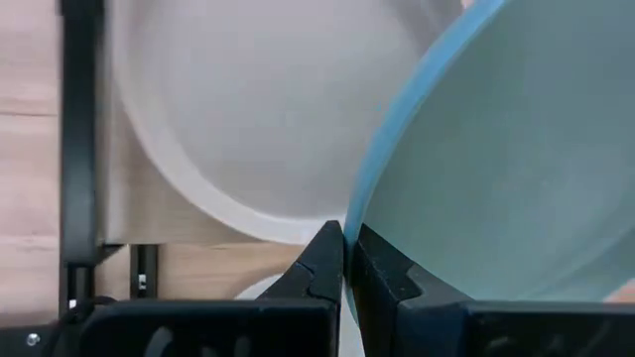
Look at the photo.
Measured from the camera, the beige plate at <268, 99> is 0.18 m away.
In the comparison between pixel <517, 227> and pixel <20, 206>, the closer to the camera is pixel <517, 227>.
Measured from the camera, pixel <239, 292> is 0.33 m away.
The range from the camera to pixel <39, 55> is 0.28 m.
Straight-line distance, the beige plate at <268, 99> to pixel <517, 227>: 0.14 m.
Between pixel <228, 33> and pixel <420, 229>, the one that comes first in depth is pixel <420, 229>.
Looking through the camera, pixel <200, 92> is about 0.17 m away.
